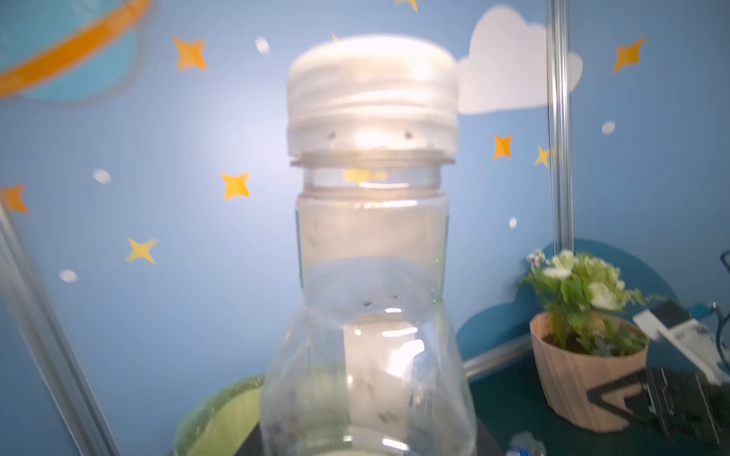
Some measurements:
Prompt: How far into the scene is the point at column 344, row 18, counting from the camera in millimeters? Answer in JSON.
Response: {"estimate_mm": 480}

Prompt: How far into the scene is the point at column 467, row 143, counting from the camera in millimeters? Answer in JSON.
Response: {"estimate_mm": 607}

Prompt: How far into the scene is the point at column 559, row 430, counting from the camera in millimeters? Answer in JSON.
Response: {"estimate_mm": 555}

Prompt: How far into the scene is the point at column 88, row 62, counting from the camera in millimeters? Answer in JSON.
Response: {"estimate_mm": 385}

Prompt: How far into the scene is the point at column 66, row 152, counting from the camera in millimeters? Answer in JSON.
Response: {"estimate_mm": 395}

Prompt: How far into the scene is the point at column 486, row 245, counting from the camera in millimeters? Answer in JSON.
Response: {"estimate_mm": 679}

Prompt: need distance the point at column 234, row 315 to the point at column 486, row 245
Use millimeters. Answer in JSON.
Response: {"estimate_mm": 625}

